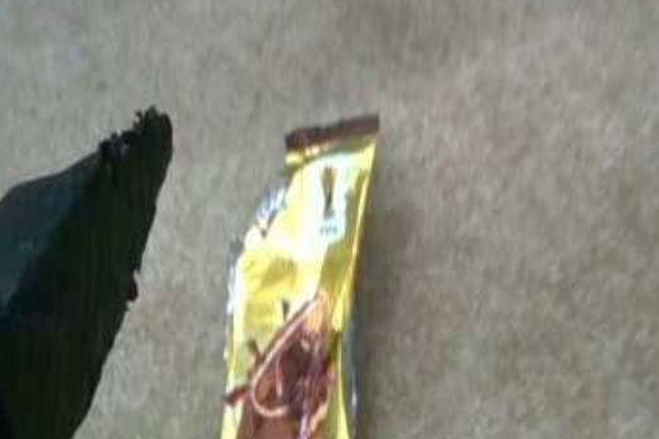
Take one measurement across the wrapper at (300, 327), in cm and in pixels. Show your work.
Physical size ≈ 5.3 cm
Edge pixels: (227, 325), (351, 330)
Size in the image = sqrt((351 - 227)^2 + (330 - 325)^2) = 124 px
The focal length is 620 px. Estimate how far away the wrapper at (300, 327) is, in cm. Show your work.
Distance = focal length * physical size / size in the image = 620 * 5.3 / 124 = 26.5 cm
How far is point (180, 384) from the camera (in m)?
0.29
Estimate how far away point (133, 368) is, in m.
0.29
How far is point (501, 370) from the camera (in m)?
0.27
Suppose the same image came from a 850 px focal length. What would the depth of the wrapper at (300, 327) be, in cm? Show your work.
Distance = focal length * physical size / size in the image = 850 * 5.3 / 124 = 36.3 cm
